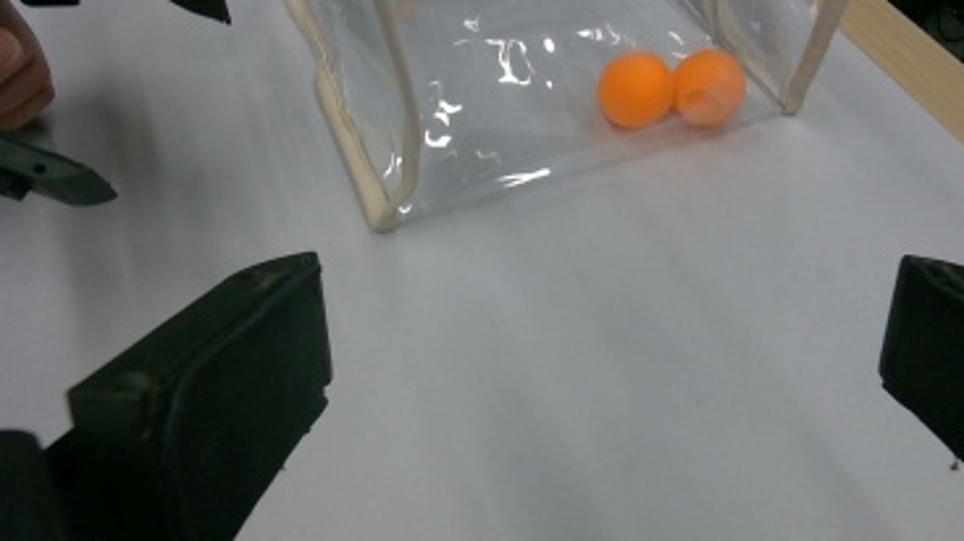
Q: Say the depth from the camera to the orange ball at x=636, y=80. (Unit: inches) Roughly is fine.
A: That's 11 inches.
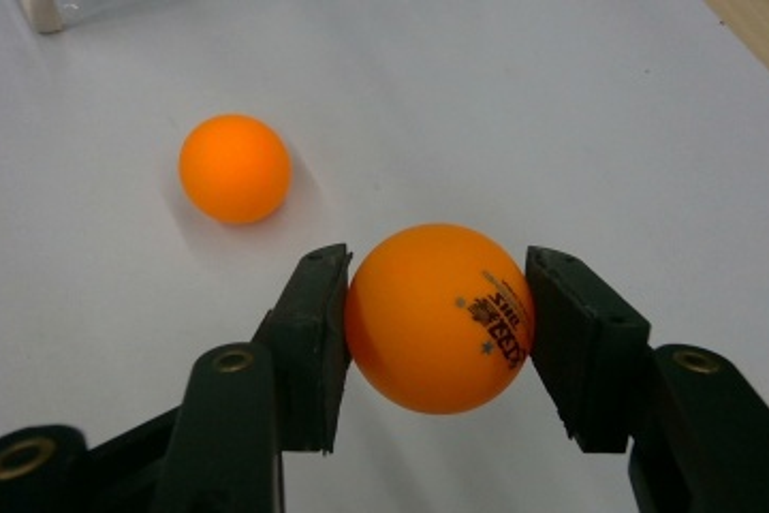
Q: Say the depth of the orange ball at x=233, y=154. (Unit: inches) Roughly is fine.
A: That's 6 inches.
